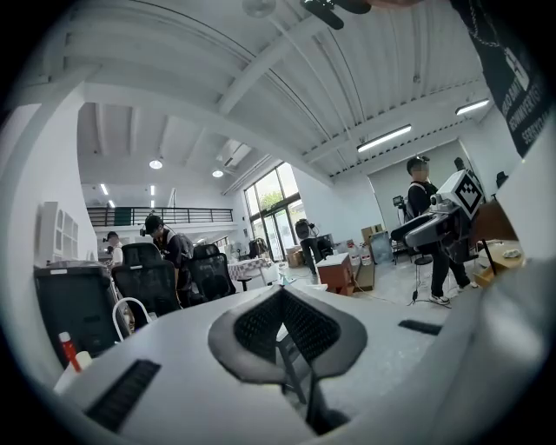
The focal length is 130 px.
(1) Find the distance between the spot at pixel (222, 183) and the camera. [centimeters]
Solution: 774.2 cm from the camera.
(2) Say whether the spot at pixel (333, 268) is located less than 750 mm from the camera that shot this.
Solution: Nope
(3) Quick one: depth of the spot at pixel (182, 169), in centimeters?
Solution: Somewhere near 605.9 cm.
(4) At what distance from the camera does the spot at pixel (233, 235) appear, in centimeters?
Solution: That's 767.3 cm.
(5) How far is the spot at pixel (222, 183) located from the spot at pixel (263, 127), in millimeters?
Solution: Straight line: 6943 mm.
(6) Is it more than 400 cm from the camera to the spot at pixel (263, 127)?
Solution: Nope
